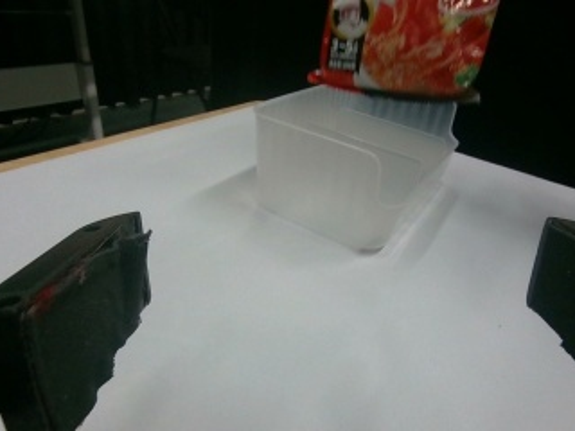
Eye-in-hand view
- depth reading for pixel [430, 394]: 22.0 centimetres.
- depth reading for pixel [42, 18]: 168.5 centimetres.
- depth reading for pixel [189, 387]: 21.1 centimetres.
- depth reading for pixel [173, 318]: 25.0 centimetres.
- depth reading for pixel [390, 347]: 24.6 centimetres.
